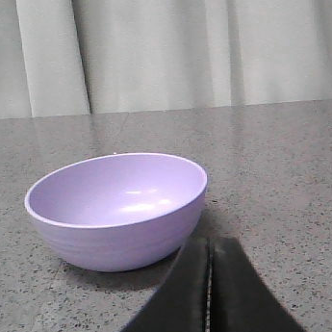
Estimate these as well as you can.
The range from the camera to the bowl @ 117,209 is 412 millimetres.
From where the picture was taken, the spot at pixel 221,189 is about 475 millimetres away.
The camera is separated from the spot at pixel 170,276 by 96 millimetres.
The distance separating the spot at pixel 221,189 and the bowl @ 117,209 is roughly 116 millimetres.
